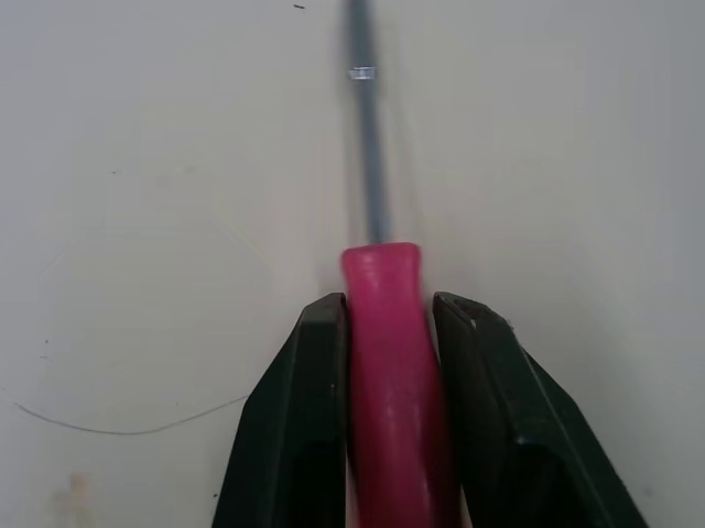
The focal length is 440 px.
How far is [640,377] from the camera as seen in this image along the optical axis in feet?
0.305

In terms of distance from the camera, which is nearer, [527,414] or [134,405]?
[527,414]

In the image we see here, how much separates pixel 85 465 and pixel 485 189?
0.372 ft

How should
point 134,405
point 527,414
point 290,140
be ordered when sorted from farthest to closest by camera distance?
point 290,140, point 134,405, point 527,414

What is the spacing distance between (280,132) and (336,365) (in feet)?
0.252

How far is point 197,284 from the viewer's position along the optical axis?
0.352ft

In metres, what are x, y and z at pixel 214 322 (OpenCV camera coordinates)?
(-0.033, 0.014, 0.103)

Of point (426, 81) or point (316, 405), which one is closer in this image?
point (316, 405)

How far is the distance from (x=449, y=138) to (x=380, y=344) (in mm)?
63

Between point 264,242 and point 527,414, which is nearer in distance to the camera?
point 527,414

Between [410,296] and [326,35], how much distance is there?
0.089m

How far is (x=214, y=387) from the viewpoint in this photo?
0.098 meters

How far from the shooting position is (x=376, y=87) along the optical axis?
12.4 cm

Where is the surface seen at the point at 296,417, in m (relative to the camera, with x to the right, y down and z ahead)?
(-0.008, 0.021, 0.061)

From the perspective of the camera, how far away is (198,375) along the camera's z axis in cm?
9.9

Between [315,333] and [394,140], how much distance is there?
0.213ft

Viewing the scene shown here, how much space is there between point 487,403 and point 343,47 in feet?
0.359

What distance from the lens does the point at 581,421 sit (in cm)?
6.1

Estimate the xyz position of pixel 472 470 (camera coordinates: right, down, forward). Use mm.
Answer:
(19, 33, 70)

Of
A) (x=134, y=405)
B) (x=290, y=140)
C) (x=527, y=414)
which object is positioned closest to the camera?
(x=527, y=414)

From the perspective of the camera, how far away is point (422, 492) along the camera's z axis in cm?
7.1

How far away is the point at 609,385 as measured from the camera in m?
0.092

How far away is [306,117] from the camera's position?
0.122 meters
